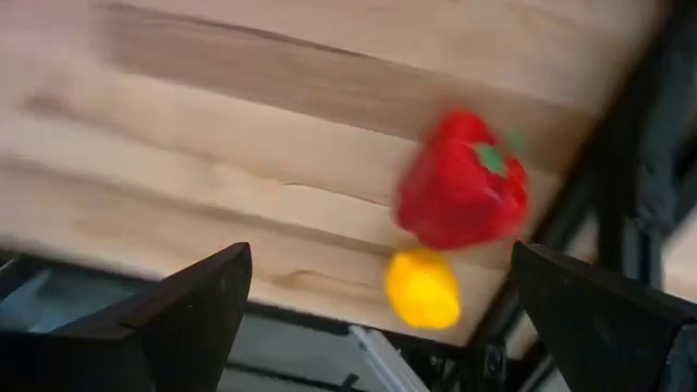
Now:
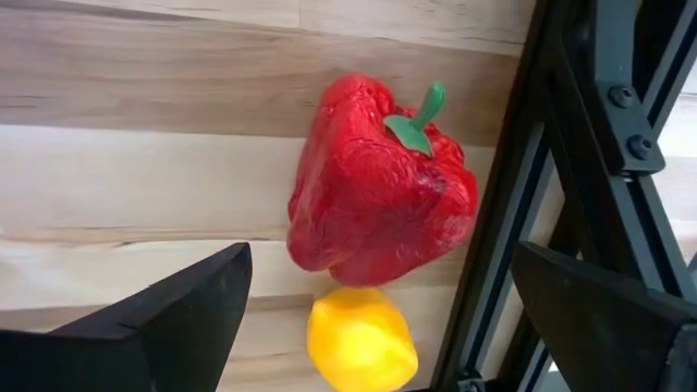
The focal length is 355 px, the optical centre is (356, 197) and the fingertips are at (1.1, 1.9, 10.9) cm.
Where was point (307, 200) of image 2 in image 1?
[414, 186]
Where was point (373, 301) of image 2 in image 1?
[438, 262]
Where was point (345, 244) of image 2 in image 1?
[430, 218]
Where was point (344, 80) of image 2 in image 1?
[456, 113]
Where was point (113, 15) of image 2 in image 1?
[326, 50]
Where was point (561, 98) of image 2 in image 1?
[614, 157]
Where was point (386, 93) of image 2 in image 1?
[483, 127]
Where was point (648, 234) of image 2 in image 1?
[643, 268]
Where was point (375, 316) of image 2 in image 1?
[437, 272]
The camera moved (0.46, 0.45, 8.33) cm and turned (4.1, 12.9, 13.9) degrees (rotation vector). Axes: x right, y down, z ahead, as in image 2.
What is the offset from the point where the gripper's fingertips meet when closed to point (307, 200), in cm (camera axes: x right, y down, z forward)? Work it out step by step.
Same point in image 1: (414, 186)
Lens distortion: small
Corrected for the turn = (414, 186) rotated by (-4.1, -12.9, -13.9) degrees = (333, 207)
Shift in x = 333 - 307 = 26 px
Pixels from centre = 333 - 356 = -23 px
Depth = (focal length × move right - pixels from centre × move ahead) / shift = (355 × 0.46 - (-23) × 8.33) / 26 = (163.3 - (-191.59)) / 26 = 354.89 / 26 = 13.6 cm
Right of the camera = (x - centre x) × depth / focal length = (307 - 356) × 13.6 / 355 = -1.9 cm
Down from the camera = (y - centre y) × depth / focal length = (200 - 197) × 13.6 / 355 = 0.1 cm
Offset = (right, down, depth) - fingertips = (-1.9, 0.1, 13.6) - (1.1, 1.9, 10.9) = (-3.0, -1.8, 2.7) cm
Is that point where the fingertips would close? no
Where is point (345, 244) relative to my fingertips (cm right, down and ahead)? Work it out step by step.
Same point in image 1: (430, 218)
Lens distortion: small, but the parallax is too slight for a reliable depth
Depth by eye ≈ 14.2 cm
Right of the camera = (x - centre x) × depth / focal length = (345 - 356) × 14.2 / 355 = -0.4 cm
Down from the camera = (y - centre y) × depth / focal length = (244 - 197) × 14.2 / 355 = 1.9 cm
Offset = (right, down, depth) - fingertips = (-0.4, 1.9, 14.2) - (1.1, 1.9, 10.9) = (-1.5, 0.0, 3.3) cm
Is that point where the fingertips would close? no
